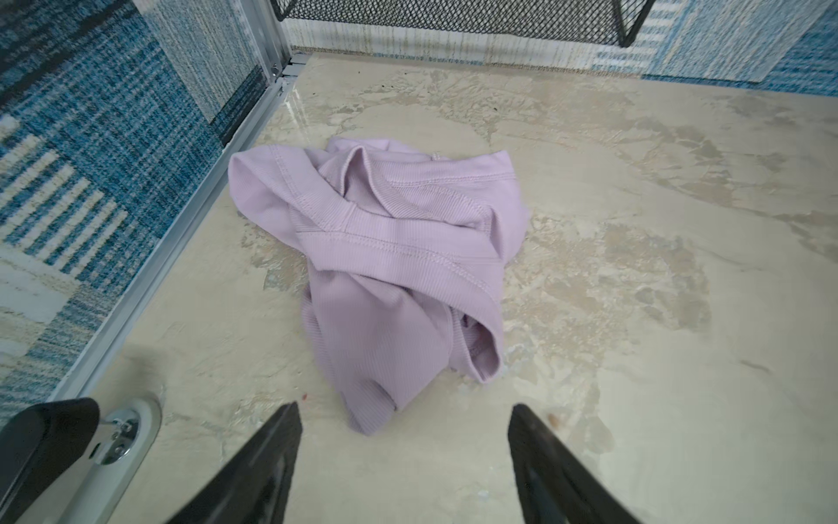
Tell me the distance from the camera to the pale lilac cloth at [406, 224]. Answer in inches. Digits only.
Answer: 7.7
From the gripper's perspective, how far above or below its aim is the pale lilac cloth (inches)? Digits only. Count up as positive.
Answer: 0.6
